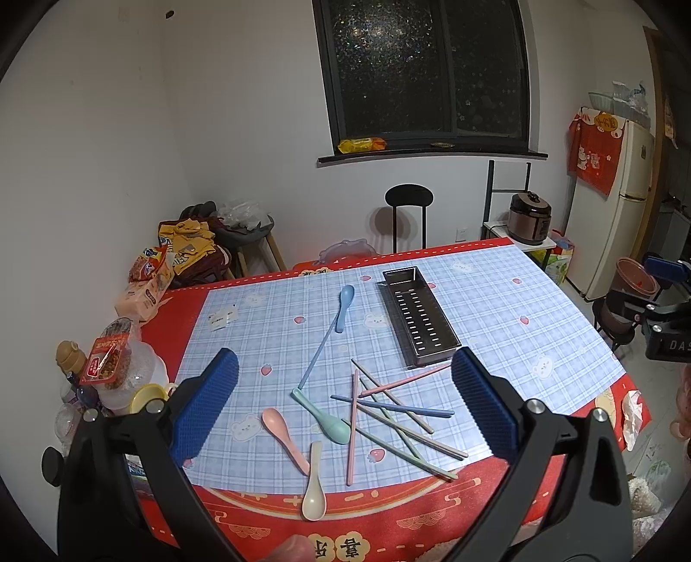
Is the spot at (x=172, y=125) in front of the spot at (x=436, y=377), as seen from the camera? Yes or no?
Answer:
No
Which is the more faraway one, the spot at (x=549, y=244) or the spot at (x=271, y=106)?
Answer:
The spot at (x=549, y=244)
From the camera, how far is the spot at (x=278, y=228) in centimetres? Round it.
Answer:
~148 cm
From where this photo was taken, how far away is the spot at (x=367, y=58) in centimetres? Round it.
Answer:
~109 cm
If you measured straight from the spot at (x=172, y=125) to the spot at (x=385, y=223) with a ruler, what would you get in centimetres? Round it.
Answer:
~139 cm
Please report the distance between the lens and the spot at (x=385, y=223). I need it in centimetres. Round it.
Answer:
~157 cm
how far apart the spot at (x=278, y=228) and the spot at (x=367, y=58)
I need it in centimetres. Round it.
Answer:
~111 cm
